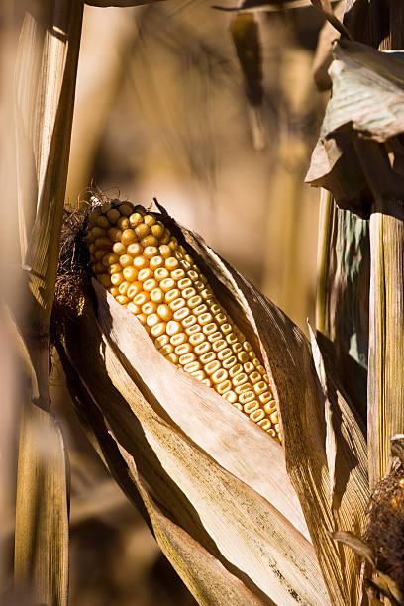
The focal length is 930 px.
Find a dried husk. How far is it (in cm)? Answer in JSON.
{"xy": [229, 448], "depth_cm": 42.9}
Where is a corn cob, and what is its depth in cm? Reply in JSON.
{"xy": [176, 307], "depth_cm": 44.3}
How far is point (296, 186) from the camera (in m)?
0.578
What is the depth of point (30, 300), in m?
0.406
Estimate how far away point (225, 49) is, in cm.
57.5
